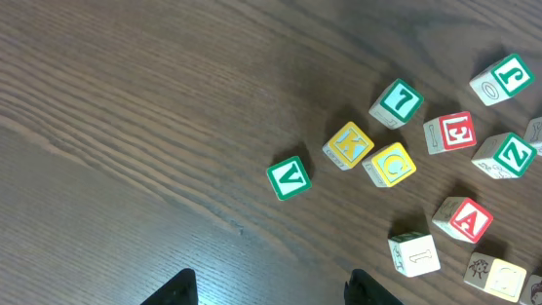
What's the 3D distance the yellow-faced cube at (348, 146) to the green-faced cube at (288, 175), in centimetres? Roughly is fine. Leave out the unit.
6

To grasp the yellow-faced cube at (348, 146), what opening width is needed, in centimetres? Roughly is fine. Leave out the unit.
3

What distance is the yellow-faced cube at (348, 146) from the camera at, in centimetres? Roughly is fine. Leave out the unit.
27

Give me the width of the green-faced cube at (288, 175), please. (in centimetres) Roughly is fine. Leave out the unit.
3

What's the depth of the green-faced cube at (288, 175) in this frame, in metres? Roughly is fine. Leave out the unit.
0.27

